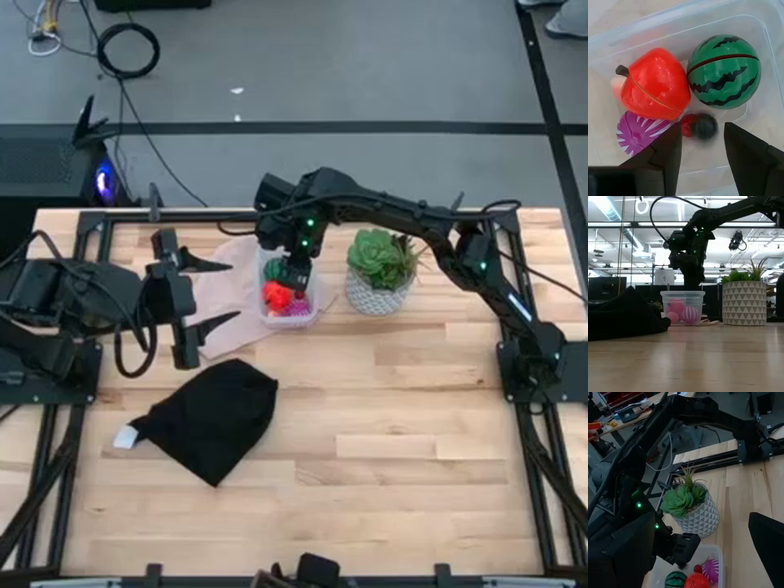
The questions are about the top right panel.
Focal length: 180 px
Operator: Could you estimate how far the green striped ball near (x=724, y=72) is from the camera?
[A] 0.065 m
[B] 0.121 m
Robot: B
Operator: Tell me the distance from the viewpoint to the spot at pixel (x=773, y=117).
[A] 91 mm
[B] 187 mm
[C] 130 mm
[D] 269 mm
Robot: B
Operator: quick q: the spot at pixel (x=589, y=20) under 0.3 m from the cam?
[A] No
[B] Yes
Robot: B
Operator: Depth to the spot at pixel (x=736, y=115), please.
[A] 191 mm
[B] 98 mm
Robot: A
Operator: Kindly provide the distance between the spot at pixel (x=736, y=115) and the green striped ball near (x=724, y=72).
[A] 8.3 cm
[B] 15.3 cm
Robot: A
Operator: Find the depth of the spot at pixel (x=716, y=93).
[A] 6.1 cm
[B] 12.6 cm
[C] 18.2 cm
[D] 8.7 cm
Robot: B
